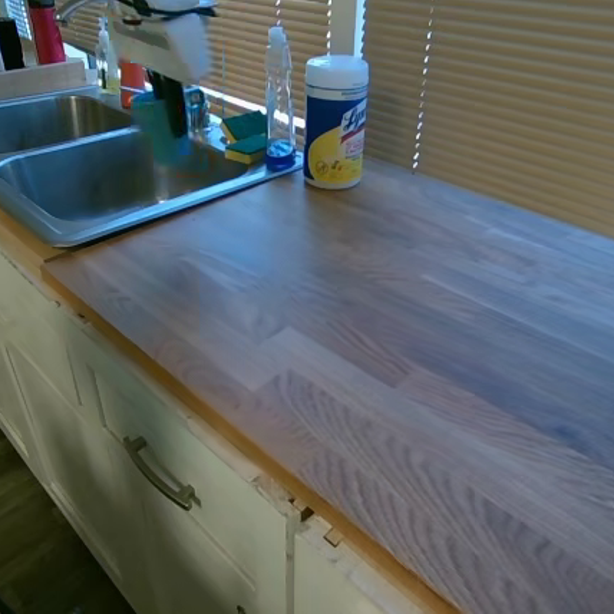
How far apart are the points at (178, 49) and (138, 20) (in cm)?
8.1
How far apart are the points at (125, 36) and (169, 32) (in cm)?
14.1
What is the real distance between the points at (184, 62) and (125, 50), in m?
0.161
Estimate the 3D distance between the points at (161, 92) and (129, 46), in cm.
7.1
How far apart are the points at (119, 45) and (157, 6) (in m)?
0.175
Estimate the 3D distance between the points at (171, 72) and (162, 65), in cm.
1.9
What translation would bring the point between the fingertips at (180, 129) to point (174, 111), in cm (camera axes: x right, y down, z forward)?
-0.1, -1.7, -3.6
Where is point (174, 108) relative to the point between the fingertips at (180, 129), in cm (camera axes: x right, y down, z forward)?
0.0, -2.0, -3.9
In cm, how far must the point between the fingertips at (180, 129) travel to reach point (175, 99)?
5.4
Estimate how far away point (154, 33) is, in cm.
69.7
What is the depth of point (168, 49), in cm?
68.5
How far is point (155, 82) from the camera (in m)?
0.773
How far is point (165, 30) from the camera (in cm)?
65.3
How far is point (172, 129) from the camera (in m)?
0.809
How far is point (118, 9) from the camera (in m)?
0.678
